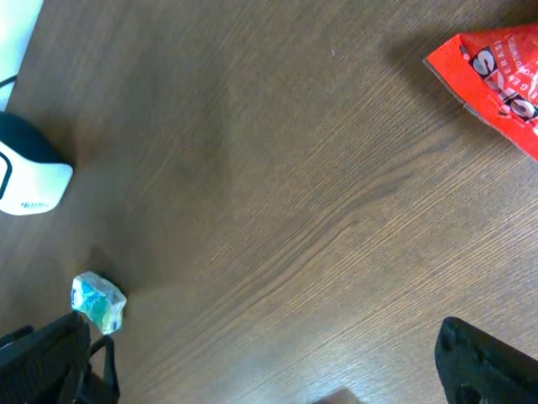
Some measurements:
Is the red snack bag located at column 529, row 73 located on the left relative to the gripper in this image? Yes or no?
No.
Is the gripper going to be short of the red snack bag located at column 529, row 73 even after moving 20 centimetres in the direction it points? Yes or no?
No.
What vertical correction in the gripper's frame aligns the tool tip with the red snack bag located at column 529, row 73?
5.2 centimetres up.
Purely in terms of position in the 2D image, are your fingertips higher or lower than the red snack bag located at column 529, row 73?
Lower.
